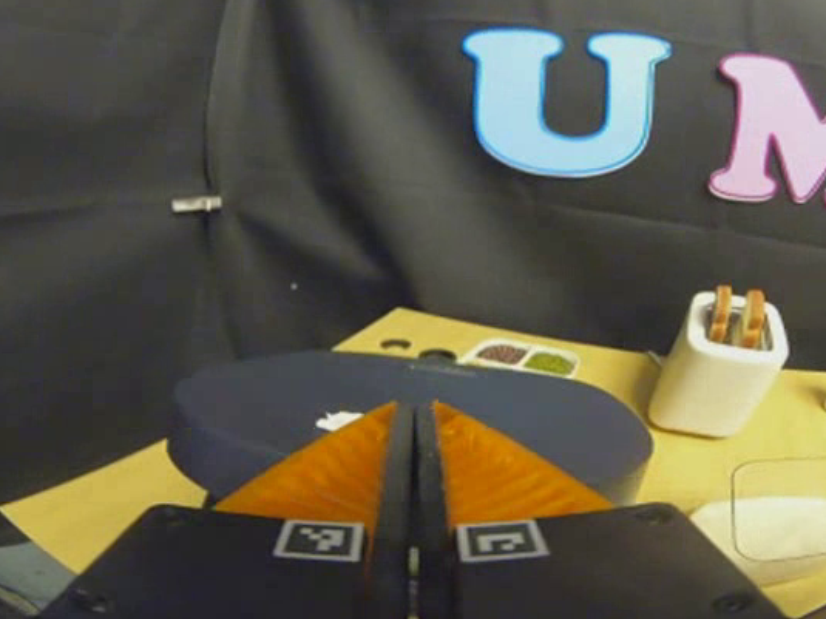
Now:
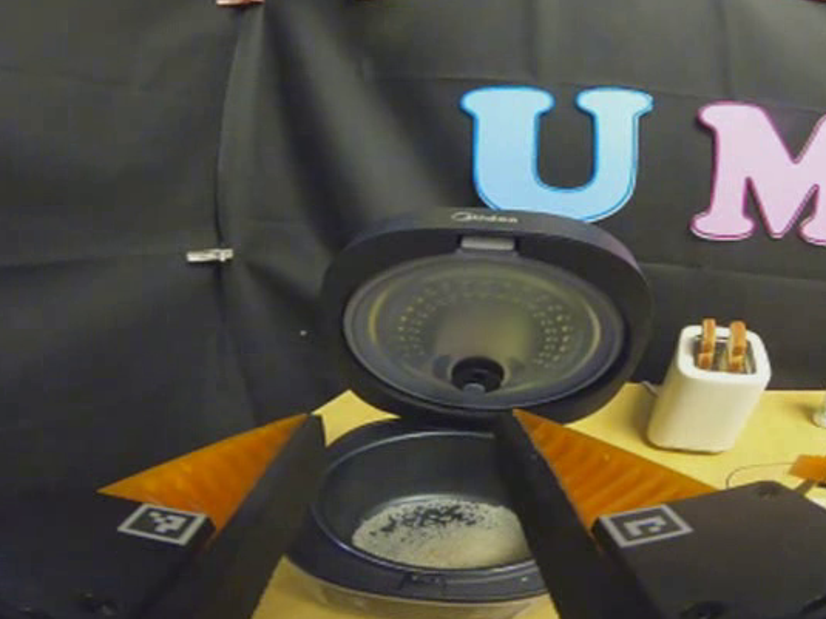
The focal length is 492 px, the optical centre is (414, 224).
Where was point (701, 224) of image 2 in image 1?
[719, 182]
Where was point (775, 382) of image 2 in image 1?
[793, 360]
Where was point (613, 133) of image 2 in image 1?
[627, 80]
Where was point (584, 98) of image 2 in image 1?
[596, 42]
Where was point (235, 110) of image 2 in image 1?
[227, 56]
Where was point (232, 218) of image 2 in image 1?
[221, 165]
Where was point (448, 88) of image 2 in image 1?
[450, 30]
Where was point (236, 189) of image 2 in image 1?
[226, 135]
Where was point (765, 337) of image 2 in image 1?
[783, 310]
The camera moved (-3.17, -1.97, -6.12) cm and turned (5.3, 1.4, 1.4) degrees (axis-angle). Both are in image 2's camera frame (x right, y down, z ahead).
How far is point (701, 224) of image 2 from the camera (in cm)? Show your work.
Same point in image 1: (719, 182)
Lens distortion: too large to triangulate
Estimated depth ≈ 80.2 cm
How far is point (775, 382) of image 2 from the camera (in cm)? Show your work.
Same point in image 1: (793, 360)
Lens distortion: too large to triangulate
Estimated depth ≈ 77.7 cm
